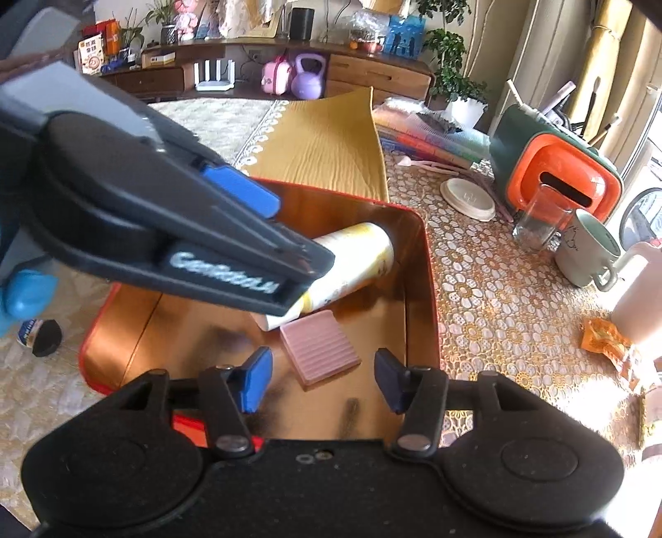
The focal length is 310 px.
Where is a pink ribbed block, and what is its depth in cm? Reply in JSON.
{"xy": [318, 346], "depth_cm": 19.5}
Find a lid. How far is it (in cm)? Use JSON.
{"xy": [465, 197], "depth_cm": 37.1}
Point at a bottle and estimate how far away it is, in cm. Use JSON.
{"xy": [362, 247], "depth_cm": 20.8}
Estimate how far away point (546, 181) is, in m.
0.314
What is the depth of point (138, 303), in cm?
17.4
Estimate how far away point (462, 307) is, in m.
0.260
